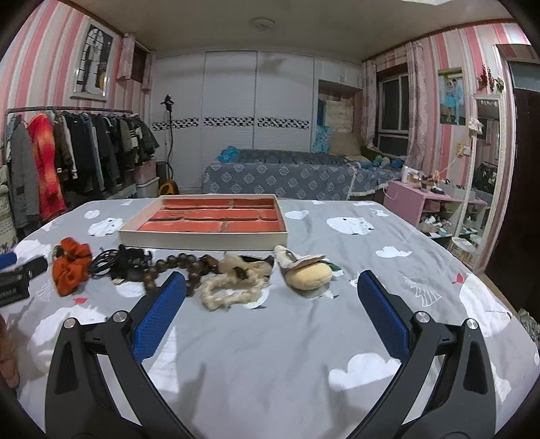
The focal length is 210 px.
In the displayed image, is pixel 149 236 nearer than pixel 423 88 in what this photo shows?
Yes

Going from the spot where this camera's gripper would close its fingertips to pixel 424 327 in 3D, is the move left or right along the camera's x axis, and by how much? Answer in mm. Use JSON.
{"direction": "right", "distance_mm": 56}

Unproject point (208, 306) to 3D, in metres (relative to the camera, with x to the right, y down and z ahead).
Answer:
(-0.072, 0.107, 0.221)

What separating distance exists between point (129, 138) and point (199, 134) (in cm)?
159.4

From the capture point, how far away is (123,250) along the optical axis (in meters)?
0.255

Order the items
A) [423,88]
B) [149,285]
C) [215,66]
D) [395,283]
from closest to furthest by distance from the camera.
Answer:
1. [149,285]
2. [395,283]
3. [423,88]
4. [215,66]

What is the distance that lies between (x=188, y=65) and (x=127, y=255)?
3.893 meters

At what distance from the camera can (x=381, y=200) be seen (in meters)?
1.832

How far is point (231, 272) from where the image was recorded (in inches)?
10.18

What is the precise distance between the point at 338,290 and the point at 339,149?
12.257ft

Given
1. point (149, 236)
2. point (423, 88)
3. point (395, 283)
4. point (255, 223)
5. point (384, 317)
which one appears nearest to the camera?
point (384, 317)

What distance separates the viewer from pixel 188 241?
34.5 cm

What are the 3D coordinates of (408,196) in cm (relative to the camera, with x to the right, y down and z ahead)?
(118.0, -15.9, 148.4)

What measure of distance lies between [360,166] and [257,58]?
253.4 centimetres

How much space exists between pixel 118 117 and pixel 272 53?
8.923ft

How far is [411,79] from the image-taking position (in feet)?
5.694

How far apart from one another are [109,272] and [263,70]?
12.341 feet

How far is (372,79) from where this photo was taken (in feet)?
8.795

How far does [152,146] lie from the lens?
7.548ft

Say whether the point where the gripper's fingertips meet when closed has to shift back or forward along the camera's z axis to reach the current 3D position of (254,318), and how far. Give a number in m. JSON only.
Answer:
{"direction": "forward", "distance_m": 0.087}

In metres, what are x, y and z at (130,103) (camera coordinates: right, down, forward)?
(-2.194, -1.751, 2.392)

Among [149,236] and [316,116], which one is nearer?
[149,236]

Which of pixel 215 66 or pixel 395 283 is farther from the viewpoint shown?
pixel 215 66

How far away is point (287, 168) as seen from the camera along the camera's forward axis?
165.2 centimetres

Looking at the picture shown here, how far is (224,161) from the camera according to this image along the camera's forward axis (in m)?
2.595

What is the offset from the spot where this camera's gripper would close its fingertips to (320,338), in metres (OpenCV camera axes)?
(0.052, 0.092, 0.056)

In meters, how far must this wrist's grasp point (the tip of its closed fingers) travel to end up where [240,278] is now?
0.138
